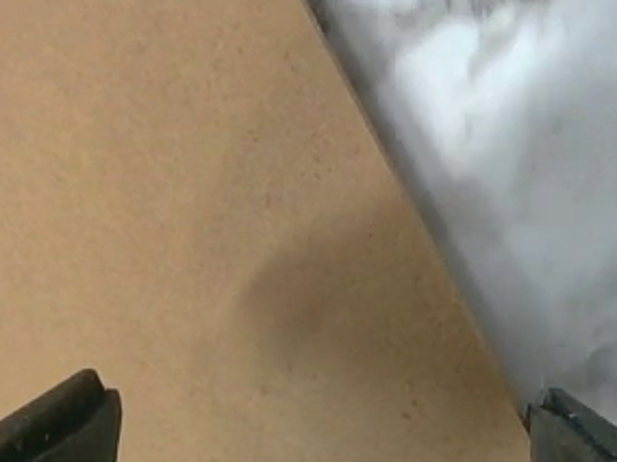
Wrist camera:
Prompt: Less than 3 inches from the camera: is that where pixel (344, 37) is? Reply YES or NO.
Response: NO

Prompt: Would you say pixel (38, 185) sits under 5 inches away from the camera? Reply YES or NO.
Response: NO

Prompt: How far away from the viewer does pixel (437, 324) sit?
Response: ~6.2 inches

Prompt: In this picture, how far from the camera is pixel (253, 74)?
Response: ~6.5 inches

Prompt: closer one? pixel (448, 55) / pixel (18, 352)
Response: pixel (448, 55)

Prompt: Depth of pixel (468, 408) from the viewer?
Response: ~6.2 inches

